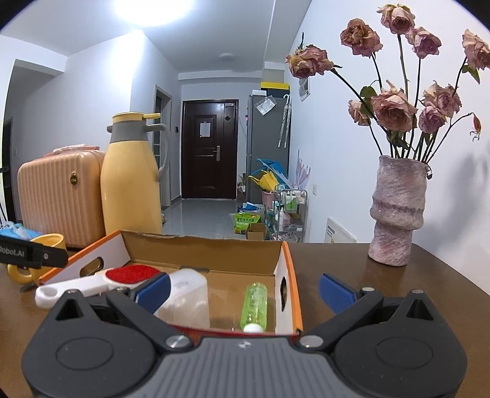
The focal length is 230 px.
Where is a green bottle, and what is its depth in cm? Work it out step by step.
Position in the image: (255, 306)
Edges: (242, 306), (268, 307)
Size in pixels = √((268 - 242)² + (307 - 306)²) = 26 px
Physical size ≈ 3.3 cm
Depth = focal length × physical size / size in pixels = 230 × 3.3 / 26 = 29.2 cm
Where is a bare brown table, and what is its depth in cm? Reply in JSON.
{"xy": [383, 275], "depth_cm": 40.3}
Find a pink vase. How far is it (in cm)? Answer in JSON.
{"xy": [398, 211], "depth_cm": 40.0}
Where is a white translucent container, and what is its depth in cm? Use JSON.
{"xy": [190, 302], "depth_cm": 21.9}
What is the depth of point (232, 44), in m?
2.68
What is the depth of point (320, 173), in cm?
166.3
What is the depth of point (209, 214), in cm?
372.4
